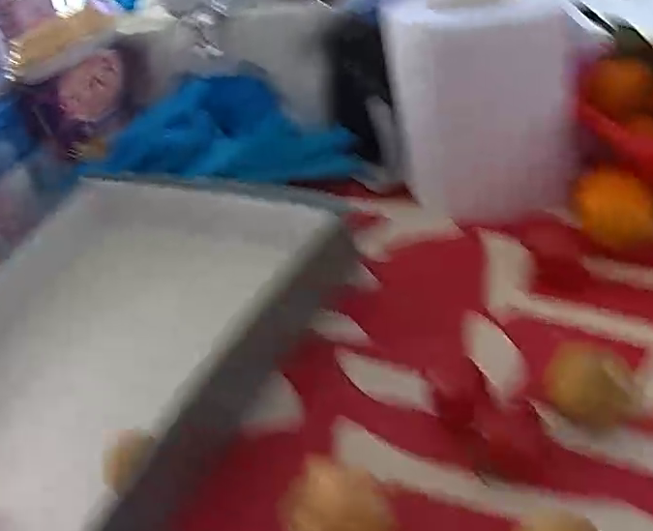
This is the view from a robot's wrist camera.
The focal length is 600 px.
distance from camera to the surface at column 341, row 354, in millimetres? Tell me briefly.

230 mm, roughly.

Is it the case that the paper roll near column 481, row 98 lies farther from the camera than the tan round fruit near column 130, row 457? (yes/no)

Yes.

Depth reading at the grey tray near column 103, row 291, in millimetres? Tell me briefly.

About 311 mm.

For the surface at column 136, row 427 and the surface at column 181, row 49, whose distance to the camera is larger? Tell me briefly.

The surface at column 181, row 49, I'd say.

